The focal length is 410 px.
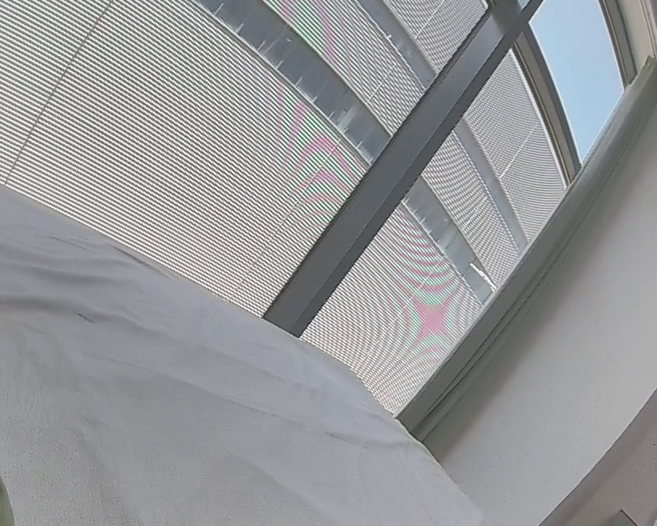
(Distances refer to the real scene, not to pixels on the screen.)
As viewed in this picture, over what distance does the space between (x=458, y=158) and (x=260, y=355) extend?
4.174ft

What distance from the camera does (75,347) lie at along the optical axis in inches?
15.37

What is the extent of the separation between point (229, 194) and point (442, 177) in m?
0.89

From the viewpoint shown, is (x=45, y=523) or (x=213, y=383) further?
(x=213, y=383)

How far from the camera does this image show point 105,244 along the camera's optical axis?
0.91m

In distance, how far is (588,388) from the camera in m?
1.85

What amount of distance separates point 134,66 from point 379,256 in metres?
1.10

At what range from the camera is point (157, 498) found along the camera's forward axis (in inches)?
10.65

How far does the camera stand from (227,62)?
1.18m

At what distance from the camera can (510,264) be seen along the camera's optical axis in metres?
2.24

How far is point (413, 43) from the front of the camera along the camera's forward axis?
5.163ft

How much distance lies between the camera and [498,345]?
2.11m

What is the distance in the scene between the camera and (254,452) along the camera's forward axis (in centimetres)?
46.3

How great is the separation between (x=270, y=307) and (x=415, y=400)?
0.98 metres

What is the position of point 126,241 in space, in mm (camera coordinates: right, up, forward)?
(-589, 88, 1166)

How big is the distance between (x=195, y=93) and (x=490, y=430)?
194.6 cm

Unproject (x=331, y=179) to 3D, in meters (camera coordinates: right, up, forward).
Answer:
(0.016, 0.304, 1.580)

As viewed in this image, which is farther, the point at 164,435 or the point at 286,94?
the point at 286,94

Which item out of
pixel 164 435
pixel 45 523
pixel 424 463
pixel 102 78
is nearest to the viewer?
pixel 45 523

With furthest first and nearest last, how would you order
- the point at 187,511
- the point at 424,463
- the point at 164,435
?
the point at 424,463 → the point at 164,435 → the point at 187,511

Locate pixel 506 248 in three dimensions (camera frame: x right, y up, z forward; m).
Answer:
(0.914, 0.104, 2.177)

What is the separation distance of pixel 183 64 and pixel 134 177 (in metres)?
0.34

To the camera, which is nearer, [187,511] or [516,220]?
[187,511]
